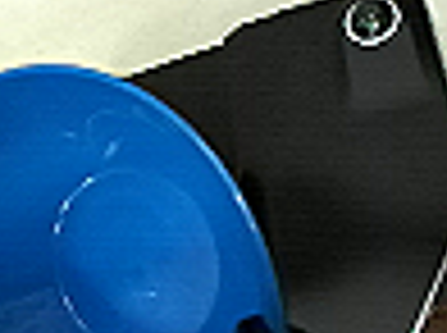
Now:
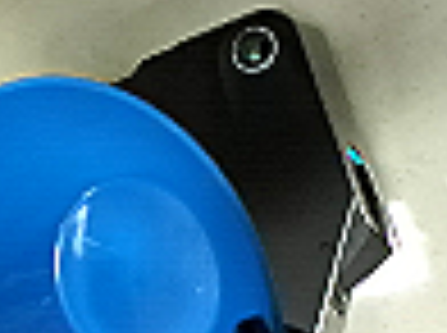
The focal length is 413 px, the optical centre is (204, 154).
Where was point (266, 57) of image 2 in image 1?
[385, 29]
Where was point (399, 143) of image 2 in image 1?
out of view
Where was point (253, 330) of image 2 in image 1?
on the gripper
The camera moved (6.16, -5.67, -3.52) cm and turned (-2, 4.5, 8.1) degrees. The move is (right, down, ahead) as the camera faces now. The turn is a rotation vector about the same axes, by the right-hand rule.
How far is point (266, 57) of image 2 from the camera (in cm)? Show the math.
Same point in image 1: (385, 29)
Lens distortion: small
Without the rotation = (385, 29) rotated by (2, -4.5, -8.1) degrees = (330, -5)
Disparity in x = 330 - 266 = 64 px
Pixels from centre = 330 - 204 = 126 px
Depth = (focal length * move right - pixels from centre * move ahead) / disparity = (413 * 6.16 - 126 * (-3.52)) / 64 = (2544.08 - (-443.52)) / 64 = 2987.6 / 64 = 46.7 cm
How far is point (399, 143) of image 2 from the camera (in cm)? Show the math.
Same point in image 1: out of view, so can't triangulate
Depth by eye ~ 66.4 cm
